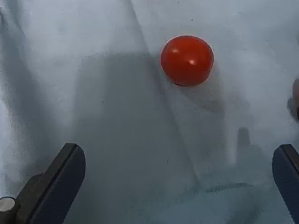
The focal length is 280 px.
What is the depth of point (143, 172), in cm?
14.6
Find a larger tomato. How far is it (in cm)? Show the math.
Pixel: (187, 60)
Endpoints: (160, 61), (213, 61)
Apparent span = 213 - 160 = 53 px
True span: about 3.2 cm
Distance from the camera = focal length * true span / apparent span = 280 * 3.2 / 53 = 16.9 cm
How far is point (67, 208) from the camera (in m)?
0.088
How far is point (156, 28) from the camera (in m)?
0.198
